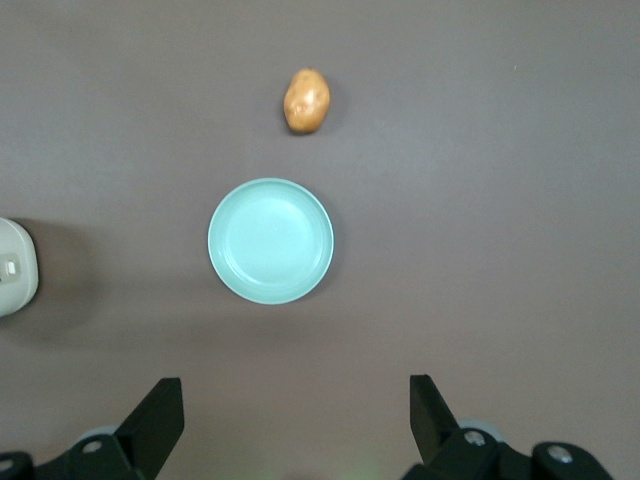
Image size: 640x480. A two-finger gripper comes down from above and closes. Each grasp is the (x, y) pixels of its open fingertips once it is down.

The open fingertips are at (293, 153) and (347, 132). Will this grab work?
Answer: No

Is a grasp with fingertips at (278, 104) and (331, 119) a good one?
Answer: Yes

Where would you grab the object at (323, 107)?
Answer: [[281, 92], [333, 114]]

